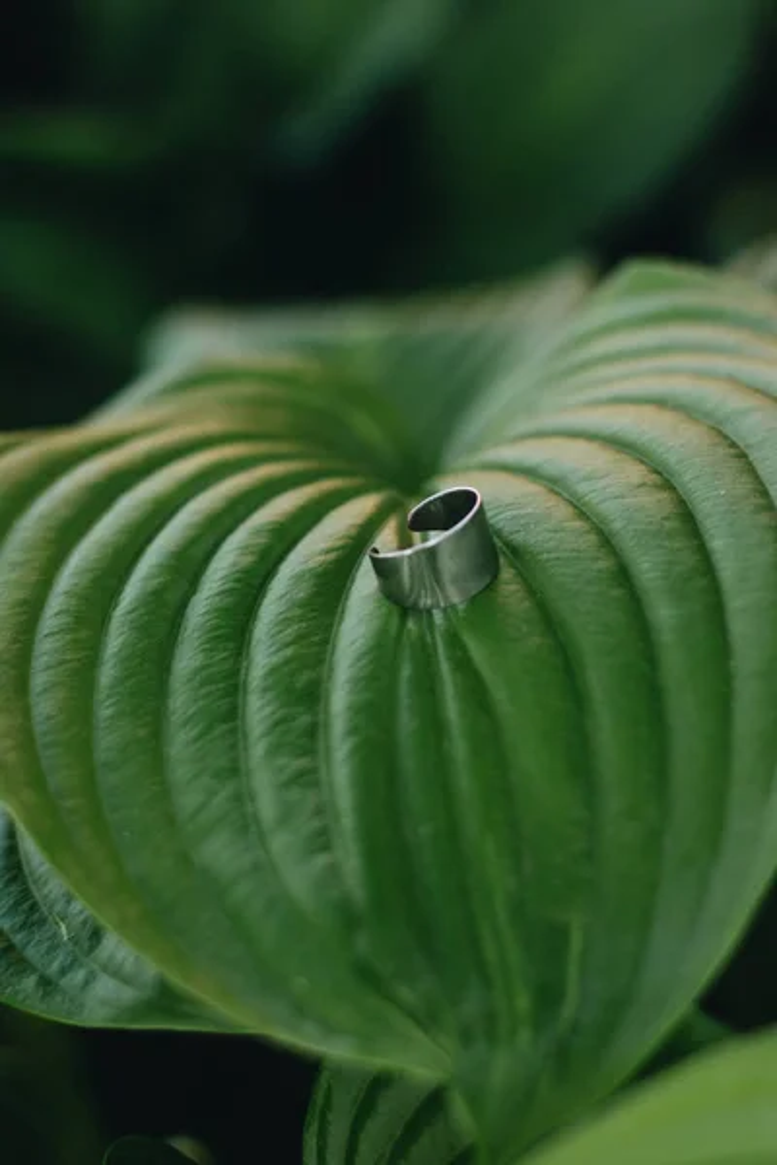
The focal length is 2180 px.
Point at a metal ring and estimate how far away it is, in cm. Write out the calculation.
Pixel: (441, 554)
Edges: (395, 602), (482, 503)
Size in pixels = √((482 - 395)² + (602 - 503)²) = 132 px
Real size ≈ 2.0 cm
Depth = focal length · real size / size in pixels = 2180 · 2.0 / 132 = 33.0 cm
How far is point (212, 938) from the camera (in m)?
0.304
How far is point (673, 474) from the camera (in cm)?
34.2
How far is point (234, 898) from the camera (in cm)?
30.6
